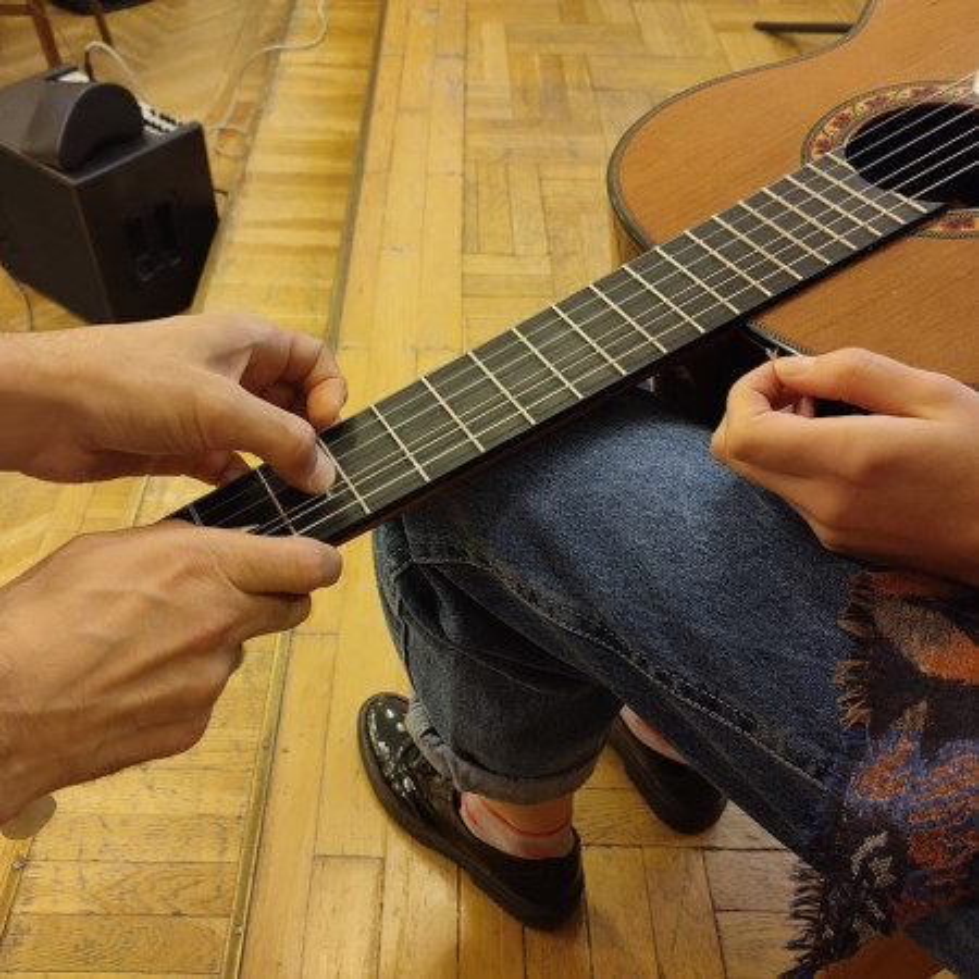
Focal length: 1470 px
- Figure out the length of the fret wire @ (806,216). (in centimeters)
- around 6.7 cm
- Figure out the length of the fretboard. (in centimeters)
- around 43.5 cm
- Check whether the width of the fretboard is under 3.1 cm. Reply YES or NO.
- NO
- What's the camera's distance to the fret wire @ (806,216)? (in centimeters)
- around 88.4 cm
